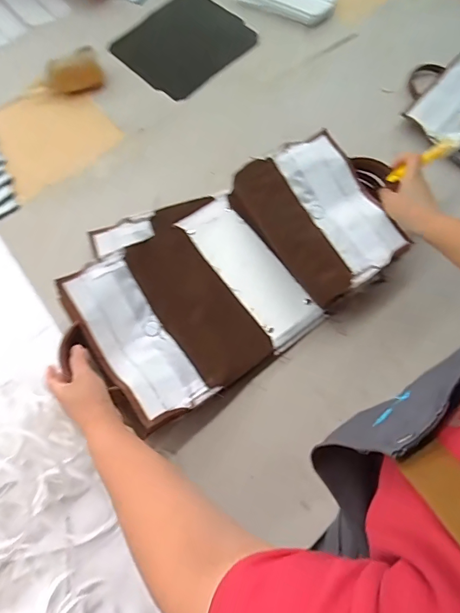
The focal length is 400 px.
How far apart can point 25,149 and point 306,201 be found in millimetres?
506

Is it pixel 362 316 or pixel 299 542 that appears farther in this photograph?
pixel 362 316

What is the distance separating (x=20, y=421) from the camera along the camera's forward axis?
20.09 inches

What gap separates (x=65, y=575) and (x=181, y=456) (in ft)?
0.61

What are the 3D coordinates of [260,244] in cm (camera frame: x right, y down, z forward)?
(4.9, -10.3, 64.0)

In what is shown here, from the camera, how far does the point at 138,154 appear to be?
69.5cm

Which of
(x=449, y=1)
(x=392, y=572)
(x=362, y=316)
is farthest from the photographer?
(x=449, y=1)

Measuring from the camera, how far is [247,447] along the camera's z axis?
0.56 metres

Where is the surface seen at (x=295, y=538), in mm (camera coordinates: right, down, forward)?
(79, 281, 513)

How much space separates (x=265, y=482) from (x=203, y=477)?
0.267 feet

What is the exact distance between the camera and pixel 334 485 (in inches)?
13.62

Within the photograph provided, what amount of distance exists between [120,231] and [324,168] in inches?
13.31

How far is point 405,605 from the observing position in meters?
0.16

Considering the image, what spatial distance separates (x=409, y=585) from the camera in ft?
0.55

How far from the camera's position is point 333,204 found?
590mm

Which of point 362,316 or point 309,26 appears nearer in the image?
point 362,316

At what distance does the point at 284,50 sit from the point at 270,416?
2.290 ft

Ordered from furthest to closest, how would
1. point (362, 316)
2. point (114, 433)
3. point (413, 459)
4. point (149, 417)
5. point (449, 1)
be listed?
point (449, 1) → point (362, 316) → point (149, 417) → point (114, 433) → point (413, 459)

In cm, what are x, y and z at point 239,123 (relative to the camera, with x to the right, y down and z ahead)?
(1.8, -34.8, 72.7)

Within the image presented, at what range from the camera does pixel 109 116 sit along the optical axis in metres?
0.72

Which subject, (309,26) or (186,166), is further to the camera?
(309,26)

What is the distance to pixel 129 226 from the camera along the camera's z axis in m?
0.64

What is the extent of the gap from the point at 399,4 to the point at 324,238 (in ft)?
2.02
